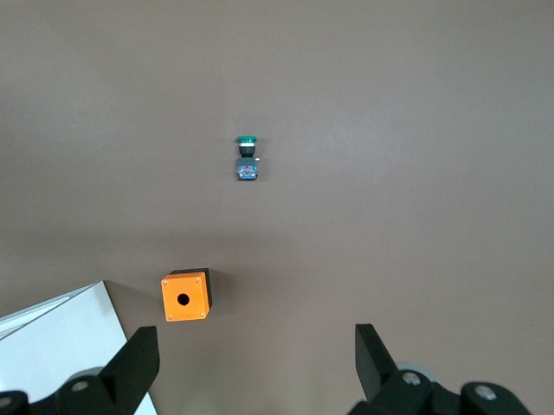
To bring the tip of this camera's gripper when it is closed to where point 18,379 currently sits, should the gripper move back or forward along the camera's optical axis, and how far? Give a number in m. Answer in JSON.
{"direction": "forward", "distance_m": 0.250}

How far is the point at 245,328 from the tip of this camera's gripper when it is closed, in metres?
0.535

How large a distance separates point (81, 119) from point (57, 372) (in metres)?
0.439

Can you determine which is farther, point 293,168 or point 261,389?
point 261,389

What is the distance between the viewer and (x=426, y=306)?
651 millimetres

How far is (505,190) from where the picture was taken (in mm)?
627

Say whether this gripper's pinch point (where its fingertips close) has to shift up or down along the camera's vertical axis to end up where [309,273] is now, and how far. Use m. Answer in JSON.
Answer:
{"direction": "down", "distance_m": 0.066}

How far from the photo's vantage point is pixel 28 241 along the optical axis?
2.159ft

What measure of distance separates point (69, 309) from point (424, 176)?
0.659 metres

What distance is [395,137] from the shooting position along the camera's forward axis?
62.3 centimetres

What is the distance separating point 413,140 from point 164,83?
18.78 inches

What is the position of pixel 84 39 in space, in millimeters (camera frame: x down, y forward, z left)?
(-318, 621, 364)

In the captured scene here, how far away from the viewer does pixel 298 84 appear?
61.9 centimetres

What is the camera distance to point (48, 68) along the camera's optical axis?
2.058ft

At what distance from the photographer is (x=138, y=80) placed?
62.6cm

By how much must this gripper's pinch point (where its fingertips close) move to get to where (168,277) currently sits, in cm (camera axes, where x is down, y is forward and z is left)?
(6.5, 44.4, 19.1)

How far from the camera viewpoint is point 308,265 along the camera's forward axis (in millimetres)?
650

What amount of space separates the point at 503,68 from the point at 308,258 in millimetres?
501

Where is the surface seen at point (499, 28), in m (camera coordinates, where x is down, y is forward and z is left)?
(-0.328, 0.601, -0.398)

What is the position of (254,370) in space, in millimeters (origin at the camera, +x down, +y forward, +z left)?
(326, 672, 50)

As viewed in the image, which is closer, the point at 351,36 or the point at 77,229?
the point at 351,36

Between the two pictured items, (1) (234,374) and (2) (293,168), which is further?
(1) (234,374)

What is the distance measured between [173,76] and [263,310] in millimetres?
481

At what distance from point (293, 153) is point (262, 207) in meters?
0.117

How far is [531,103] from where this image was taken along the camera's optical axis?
2.005ft
